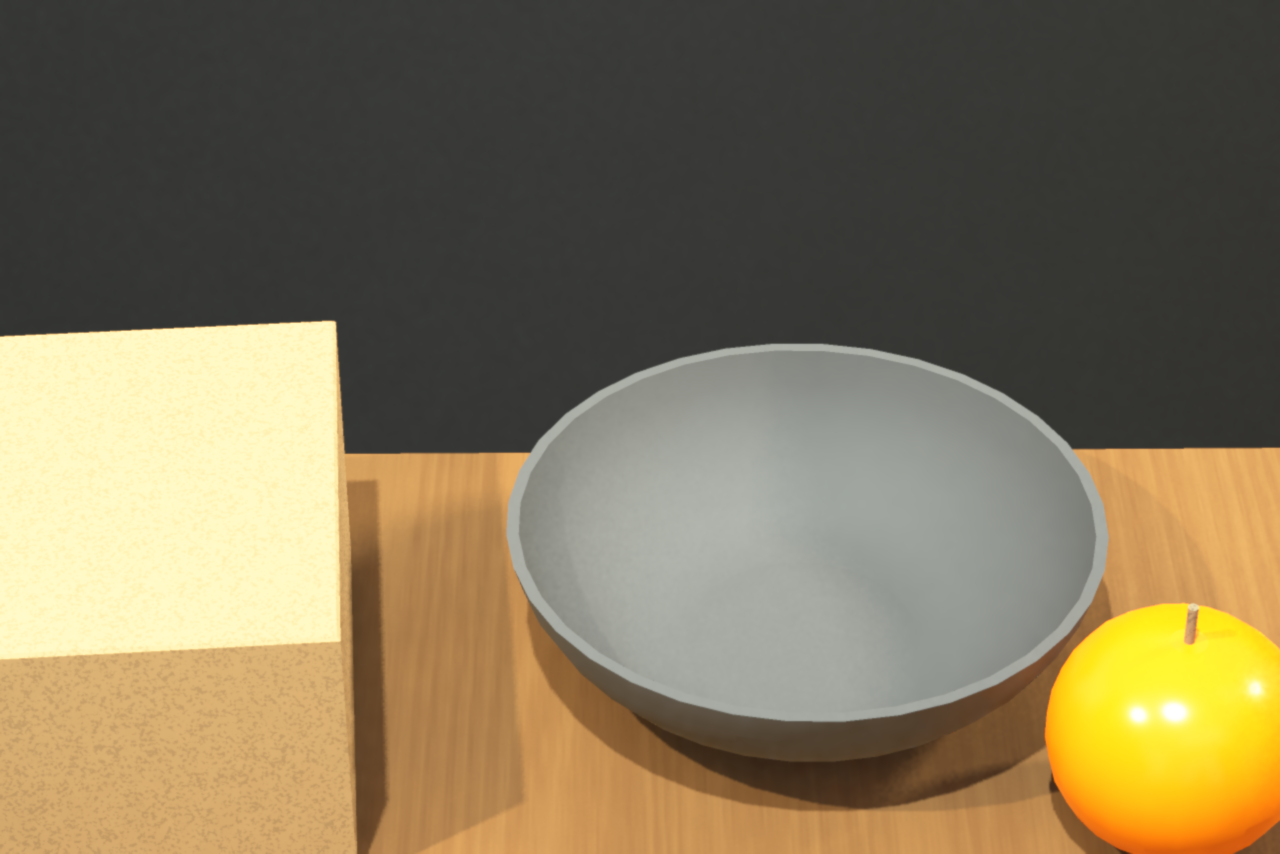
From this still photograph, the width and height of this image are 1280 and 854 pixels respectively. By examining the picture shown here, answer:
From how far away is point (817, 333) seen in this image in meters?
1.225

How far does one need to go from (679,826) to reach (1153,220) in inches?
18.04

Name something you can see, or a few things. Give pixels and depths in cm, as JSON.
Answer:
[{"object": "bowl", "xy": [806, 548], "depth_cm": 88.1}]

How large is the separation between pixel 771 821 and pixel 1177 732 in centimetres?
10.3

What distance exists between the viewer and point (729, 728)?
0.781 metres

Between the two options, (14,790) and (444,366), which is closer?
(14,790)

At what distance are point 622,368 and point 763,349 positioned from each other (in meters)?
0.348

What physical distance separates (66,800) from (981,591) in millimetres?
238

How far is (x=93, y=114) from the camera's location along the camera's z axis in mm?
1166

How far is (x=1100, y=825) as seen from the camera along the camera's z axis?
30.66 inches

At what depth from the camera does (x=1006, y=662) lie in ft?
2.727

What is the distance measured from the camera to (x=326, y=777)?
77.1cm

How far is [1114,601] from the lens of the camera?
0.871 m

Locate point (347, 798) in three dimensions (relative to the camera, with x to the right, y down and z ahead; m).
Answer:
(-0.067, 0.085, 0.775)

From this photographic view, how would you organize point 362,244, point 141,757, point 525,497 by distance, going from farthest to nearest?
point 362,244
point 525,497
point 141,757

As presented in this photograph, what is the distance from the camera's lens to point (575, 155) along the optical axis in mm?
1178

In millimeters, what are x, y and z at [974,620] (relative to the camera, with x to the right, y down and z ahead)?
(84, 49, 855)
